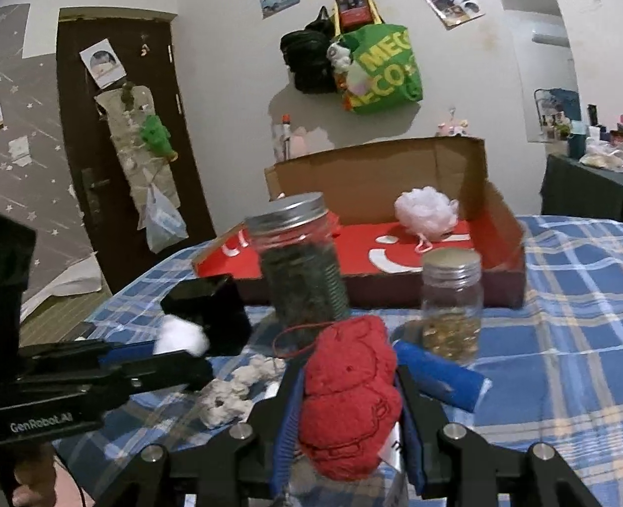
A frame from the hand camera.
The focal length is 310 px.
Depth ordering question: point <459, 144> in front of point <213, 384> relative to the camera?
Nope.
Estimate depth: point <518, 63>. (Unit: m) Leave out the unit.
0.892
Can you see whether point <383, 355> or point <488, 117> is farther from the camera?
point <488, 117>
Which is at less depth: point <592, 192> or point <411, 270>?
point <411, 270>
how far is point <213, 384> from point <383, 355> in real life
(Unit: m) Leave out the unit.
0.159
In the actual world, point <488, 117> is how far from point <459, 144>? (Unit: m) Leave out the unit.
0.932
